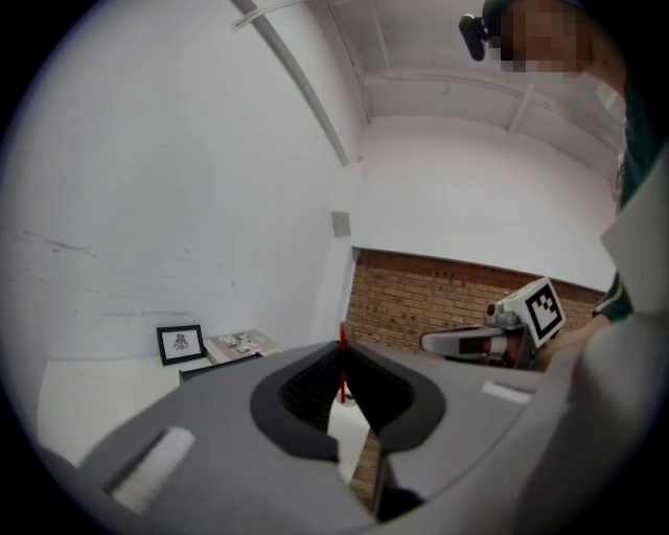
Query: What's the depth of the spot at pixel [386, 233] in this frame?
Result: It's roughly 118.6 centimetres from the lens.
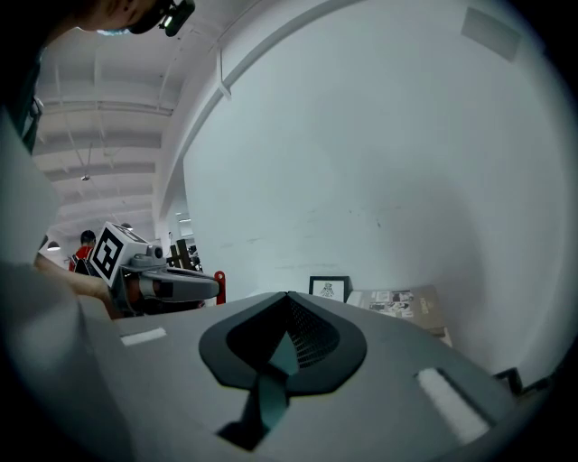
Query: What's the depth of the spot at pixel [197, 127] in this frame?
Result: It's roughly 91.1 centimetres from the lens.
